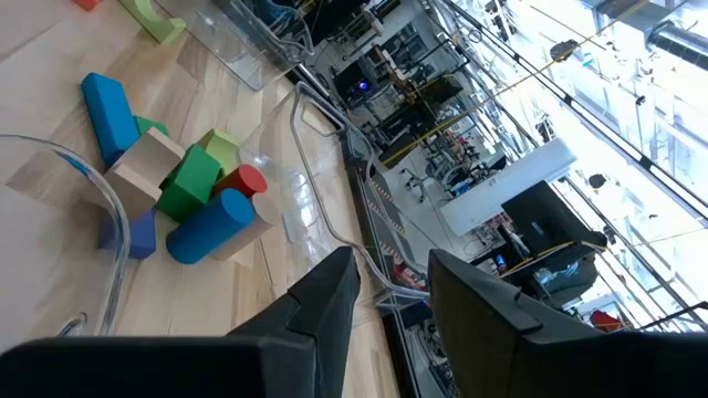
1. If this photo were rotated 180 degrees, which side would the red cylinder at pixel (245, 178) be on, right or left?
Right.
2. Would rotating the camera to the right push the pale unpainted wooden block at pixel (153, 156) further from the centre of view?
Yes.
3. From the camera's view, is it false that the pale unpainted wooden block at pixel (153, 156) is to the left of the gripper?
No.
